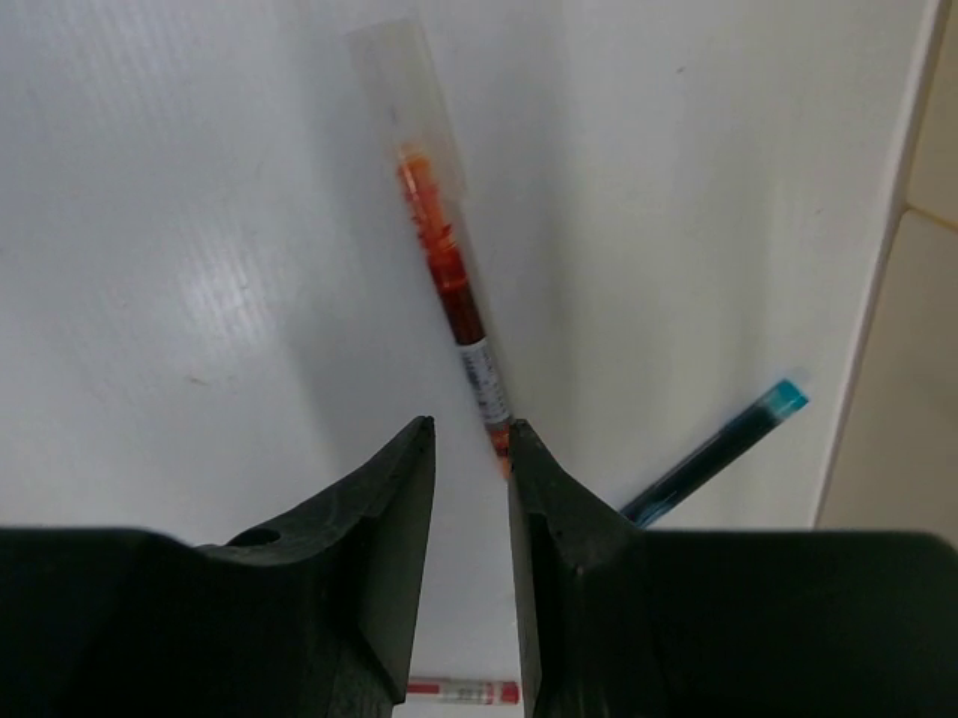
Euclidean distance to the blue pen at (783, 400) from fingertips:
11.2 centimetres
